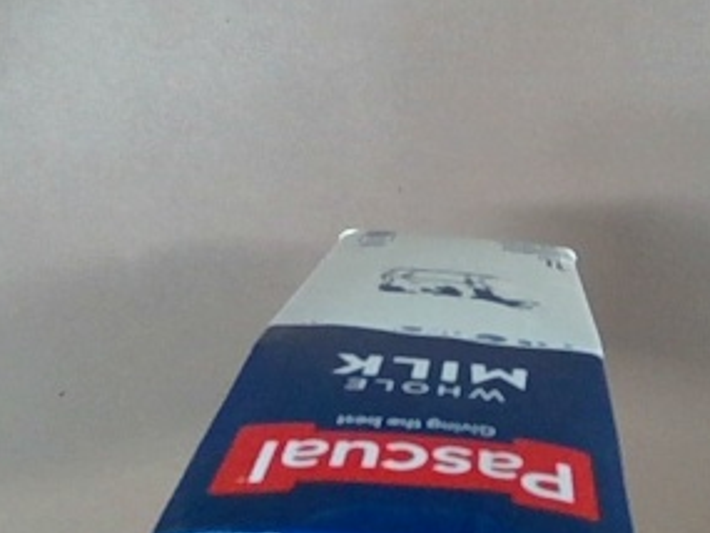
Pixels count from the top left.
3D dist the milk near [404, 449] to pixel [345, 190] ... 13.5 inches.
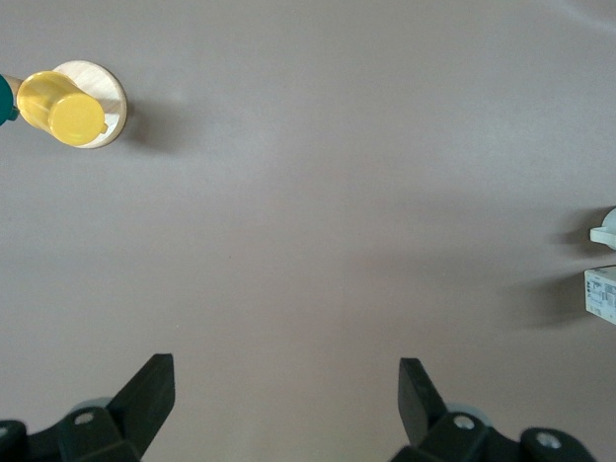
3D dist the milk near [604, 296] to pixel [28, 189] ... 36.8 inches.
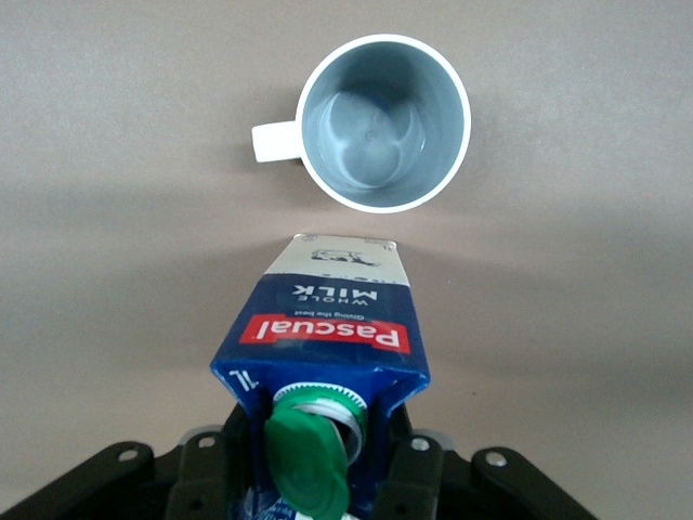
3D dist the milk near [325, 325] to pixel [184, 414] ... 10.1 inches.
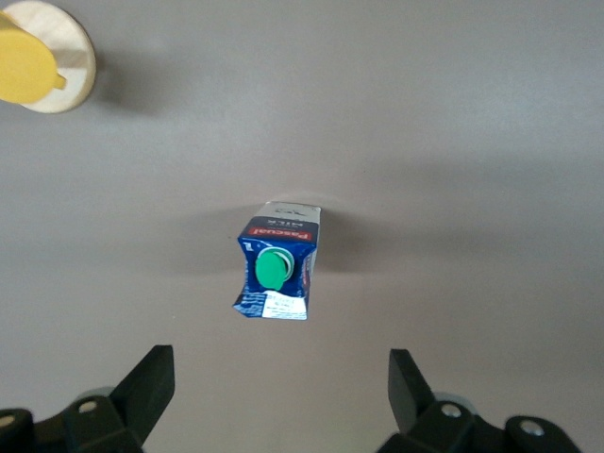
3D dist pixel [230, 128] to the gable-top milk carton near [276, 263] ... 9.7 inches.
